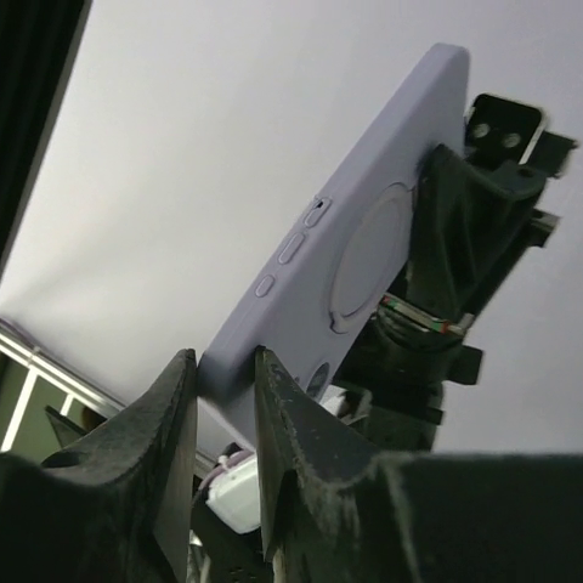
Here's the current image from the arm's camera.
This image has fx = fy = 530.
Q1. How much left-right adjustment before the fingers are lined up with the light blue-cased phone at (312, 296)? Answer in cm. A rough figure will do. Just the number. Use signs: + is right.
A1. 3

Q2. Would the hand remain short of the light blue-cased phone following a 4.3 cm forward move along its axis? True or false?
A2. false

